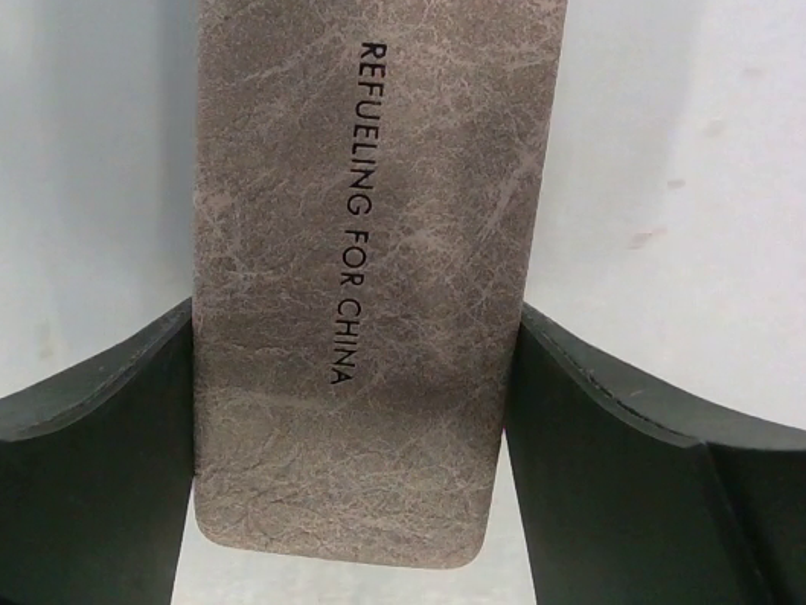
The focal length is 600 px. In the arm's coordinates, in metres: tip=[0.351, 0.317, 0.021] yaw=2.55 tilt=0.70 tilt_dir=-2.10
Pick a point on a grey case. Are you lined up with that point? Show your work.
Grey case: pixel (383, 9)
Going straight down, the gripper lands at: (352, 310)
Gap right in the picture ≈ 0.009 m
Gap up in the picture ≈ 0.066 m
Picture right, in the arm's axes = (cos(yaw), sin(yaw)) = (cos(2.55), sin(2.55)) = (-0.830, 0.558)
Picture up, in the arm's axes = (-sin(yaw), cos(yaw)) = (-0.558, -0.830)
Move = gap right * picture right + gap up * picture up = 0.009 * (-0.830, 0.558) + 0.066 * (-0.558, -0.830) = (-0.044, -0.050) m
Goal = tip + move = (0.351, 0.317) + (-0.044, -0.050) = (0.307, 0.267) m
Distance to move = sqrt((-0.044)^2 + (-0.050)^2) = 0.067 m
Lined up (within 0.02 m)? 0.067 >= 0.02, so no
